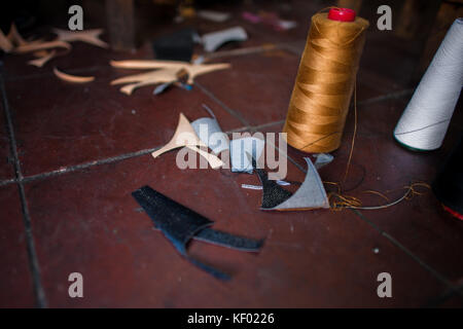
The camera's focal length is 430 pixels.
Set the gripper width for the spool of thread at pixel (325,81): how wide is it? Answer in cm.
Maybe 7.2 cm.
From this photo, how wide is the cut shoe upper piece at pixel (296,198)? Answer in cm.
Something like 7.2 cm.
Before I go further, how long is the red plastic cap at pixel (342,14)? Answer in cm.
That's around 3.1 cm.
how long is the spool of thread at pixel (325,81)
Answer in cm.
My estimate is 18.4 cm.
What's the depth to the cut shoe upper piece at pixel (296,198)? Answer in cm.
It's about 49.1 cm away.
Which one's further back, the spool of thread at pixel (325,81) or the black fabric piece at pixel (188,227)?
Looks like the spool of thread.
